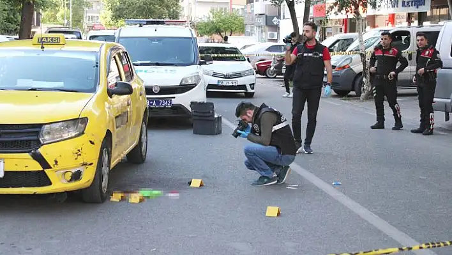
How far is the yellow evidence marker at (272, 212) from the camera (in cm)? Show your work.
Edges: (265, 212), (280, 212)
Real size across the view ≈ 14.0 cm
Size in pixels = 280 − 265 = 15 px
Focal length ≈ 740 px
Depth = focal length × real size / size in pixels = 740 × 14.0 / 15 = 690.7 cm
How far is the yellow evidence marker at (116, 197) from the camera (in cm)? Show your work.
Edges: (110, 196), (124, 196)
Real size across the view ≈ 14.1 cm
Size in pixels = 124 − 110 = 14 px
Depth = focal length × real size / size in pixels = 740 × 14.1 / 14 = 745.3 cm
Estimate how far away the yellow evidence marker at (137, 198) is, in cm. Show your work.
Edges: (128, 198), (143, 198)
Real size across the view ≈ 15.4 cm
Size in pixels = 143 − 128 = 15 px
Depth = focal length × real size / size in pixels = 740 × 15.4 / 15 = 759.7 cm
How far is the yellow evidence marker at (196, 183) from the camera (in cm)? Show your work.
Edges: (189, 183), (203, 183)
Real size across the view ≈ 16.2 cm
Size in pixels = 203 − 189 = 14 px
Depth = focal length × real size / size in pixels = 740 × 16.2 / 14 = 856.3 cm
